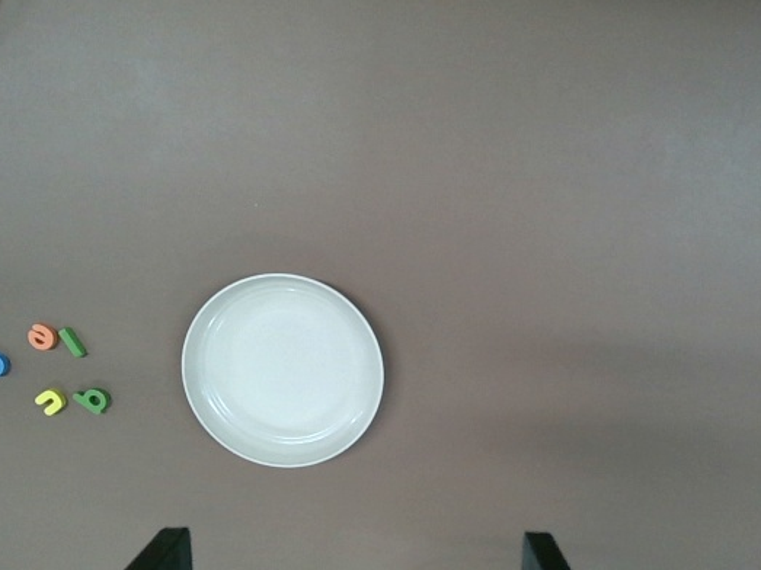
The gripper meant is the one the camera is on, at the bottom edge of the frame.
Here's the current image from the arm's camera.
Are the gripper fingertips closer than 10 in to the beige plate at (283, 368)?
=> no
